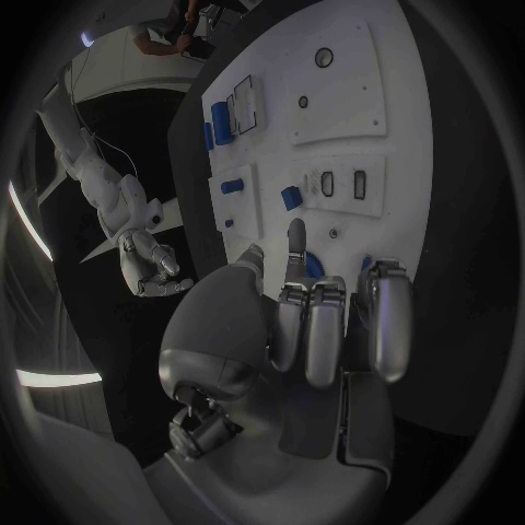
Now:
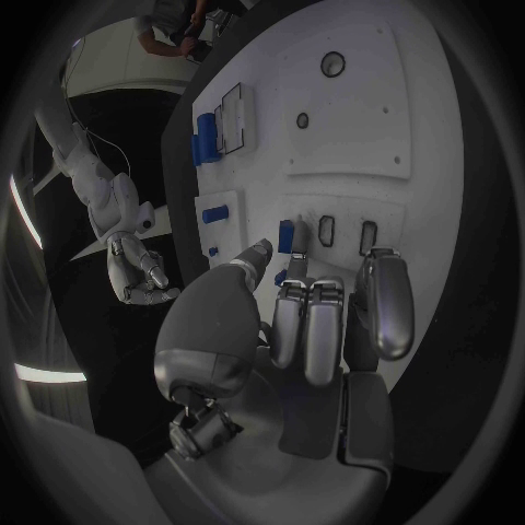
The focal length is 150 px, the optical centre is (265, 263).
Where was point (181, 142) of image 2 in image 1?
[190, 133]
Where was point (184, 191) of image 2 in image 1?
[195, 178]
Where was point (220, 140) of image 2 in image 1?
[233, 123]
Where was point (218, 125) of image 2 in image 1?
[230, 111]
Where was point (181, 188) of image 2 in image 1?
[191, 175]
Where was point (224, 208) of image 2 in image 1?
[239, 181]
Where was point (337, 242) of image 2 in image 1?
[336, 191]
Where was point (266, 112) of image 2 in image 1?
[272, 98]
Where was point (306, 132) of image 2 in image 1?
[307, 111]
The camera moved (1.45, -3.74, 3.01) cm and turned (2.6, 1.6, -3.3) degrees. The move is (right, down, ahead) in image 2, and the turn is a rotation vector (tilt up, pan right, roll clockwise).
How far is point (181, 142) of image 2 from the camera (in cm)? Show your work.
In image 1: (190, 133)
Lens distortion: too large to triangulate
Depth by eye ≈ 29.4 cm
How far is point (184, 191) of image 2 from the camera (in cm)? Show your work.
In image 1: (195, 178)
Lens distortion: too large to triangulate
Depth by eye ≈ 32.8 cm
